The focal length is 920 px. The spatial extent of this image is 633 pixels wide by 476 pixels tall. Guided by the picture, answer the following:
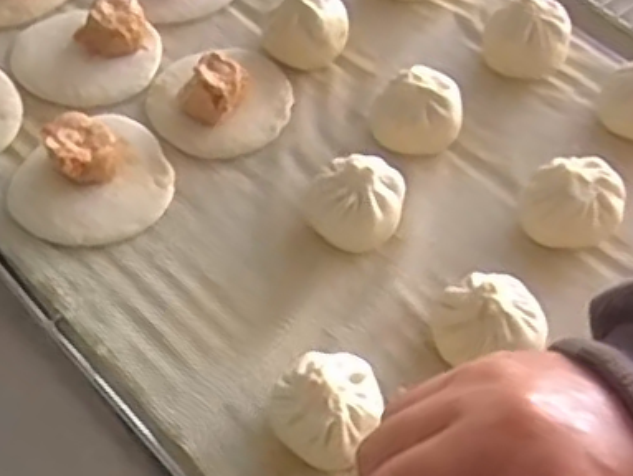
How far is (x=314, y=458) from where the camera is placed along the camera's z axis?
0.445 m

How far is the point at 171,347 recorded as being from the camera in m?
0.489

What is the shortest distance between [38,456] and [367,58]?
33.0cm

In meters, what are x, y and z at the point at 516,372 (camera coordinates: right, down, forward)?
(0.063, 0.043, 0.291)

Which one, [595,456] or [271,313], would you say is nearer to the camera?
[595,456]

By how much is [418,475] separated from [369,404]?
0.163 metres

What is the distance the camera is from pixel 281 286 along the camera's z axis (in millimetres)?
514

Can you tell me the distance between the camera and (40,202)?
1.755 feet

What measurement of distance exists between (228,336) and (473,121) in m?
0.220

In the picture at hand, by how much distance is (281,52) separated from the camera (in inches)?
23.95

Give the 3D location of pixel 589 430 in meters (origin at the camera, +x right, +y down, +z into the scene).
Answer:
(0.080, 0.056, 0.271)

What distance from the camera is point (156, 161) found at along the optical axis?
0.560 metres

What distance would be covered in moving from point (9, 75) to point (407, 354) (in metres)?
0.320

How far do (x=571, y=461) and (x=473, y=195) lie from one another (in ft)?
1.012

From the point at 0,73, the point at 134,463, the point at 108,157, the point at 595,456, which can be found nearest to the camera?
the point at 595,456

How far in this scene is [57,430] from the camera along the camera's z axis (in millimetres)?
493

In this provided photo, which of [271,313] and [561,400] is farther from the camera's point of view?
[271,313]

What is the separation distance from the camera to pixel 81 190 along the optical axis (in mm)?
535

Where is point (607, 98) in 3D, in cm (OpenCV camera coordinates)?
(18.0, -8.6, 57.7)

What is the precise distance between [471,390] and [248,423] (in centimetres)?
19.3

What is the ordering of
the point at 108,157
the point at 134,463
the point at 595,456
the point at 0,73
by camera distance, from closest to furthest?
the point at 595,456 → the point at 134,463 → the point at 108,157 → the point at 0,73

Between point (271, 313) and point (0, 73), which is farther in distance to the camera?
point (0, 73)

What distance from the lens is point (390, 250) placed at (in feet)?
1.733
